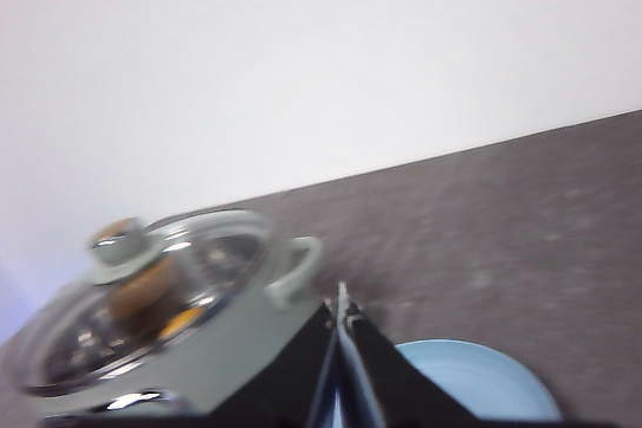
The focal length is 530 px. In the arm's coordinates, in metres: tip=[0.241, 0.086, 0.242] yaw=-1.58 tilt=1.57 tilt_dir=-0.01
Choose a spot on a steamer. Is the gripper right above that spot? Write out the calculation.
Steamer: pixel (225, 356)
Going straight down, the gripper lands: below the picture
Gap right in the picture ≈ -0.126 m
Gap up in the picture ≈ 0.194 m
Picture right, in the arm's axes = (cos(yaw), sin(yaw)) = (cos(-1.58), sin(-1.58)) = (-0.009, -1.000)
Picture up, in the arm's axes = (-sin(yaw), cos(yaw)) = (1.000, -0.009)
Move = gap right × picture right + gap up × picture up = -0.126 × (-0.009, -1.000) + 0.194 × (1.000, -0.009) = (0.195, 0.124) m
Goal = tip + move = (0.241, 0.086) + (0.195, 0.124) = (0.436, 0.210) m
Length of the move = √(0.195² + 0.124²) = 0.231 m
Lined up (within 0.02 m)? 0.231 ≥ 0.02, so no
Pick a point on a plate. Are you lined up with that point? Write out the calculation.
Plate: pixel (472, 383)
Going straight down, the gripper lands: below the picture
Gap right in the picture ≈ 0.030 m
Gap up in the picture ≈ 0.202 m
Picture right, in the arm's axes = (cos(yaw), sin(yaw)) = (cos(-1.58), sin(-1.58)) = (-0.009, -1.000)
Picture up, in the arm's axes = (-sin(yaw), cos(yaw)) = (1.000, -0.009)
Move = gap right × picture right + gap up × picture up = 0.030 × (-0.009, -1.000) + 0.202 × (1.000, -0.009) = (0.202, -0.032) m
Goal = tip + move = (0.241, 0.086) + (0.202, -0.032) = (0.443, 0.054) m
Length of the move = √(0.202² + (-0.032)²) = 0.205 m
Lined up (within 0.02 m)? 0.205 ≥ 0.02, so no
